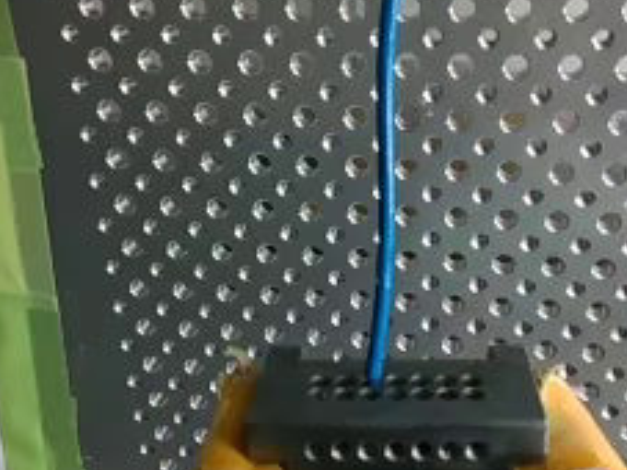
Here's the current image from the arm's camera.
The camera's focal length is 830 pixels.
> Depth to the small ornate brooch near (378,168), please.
The camera can't see the small ornate brooch from here.
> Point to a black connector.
(396,399)
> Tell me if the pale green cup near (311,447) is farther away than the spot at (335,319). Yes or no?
I don't see a pale green cup.
